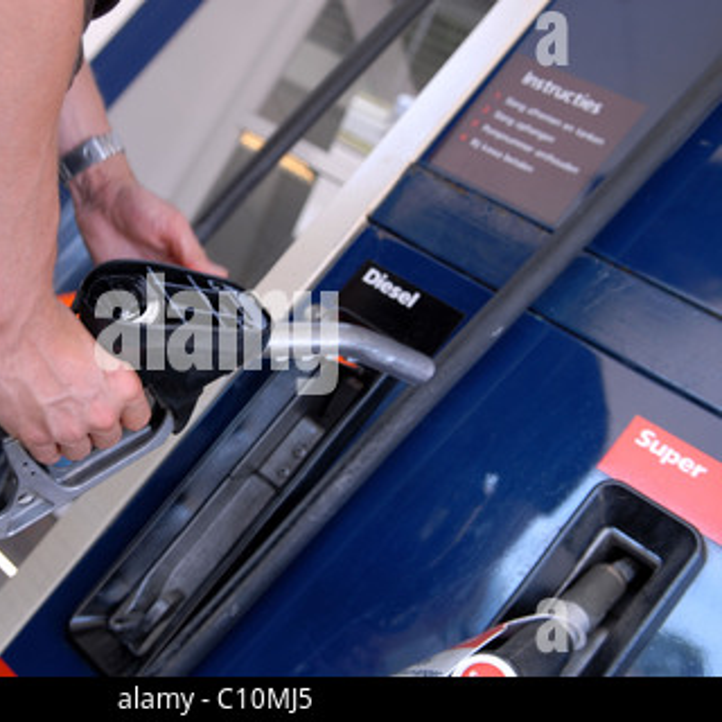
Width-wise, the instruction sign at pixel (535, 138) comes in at 13.8 cm.
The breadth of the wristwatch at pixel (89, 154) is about 2.0 cm.
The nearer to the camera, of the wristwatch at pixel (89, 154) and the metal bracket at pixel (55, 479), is the metal bracket.
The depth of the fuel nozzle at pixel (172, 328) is 82.6 cm.
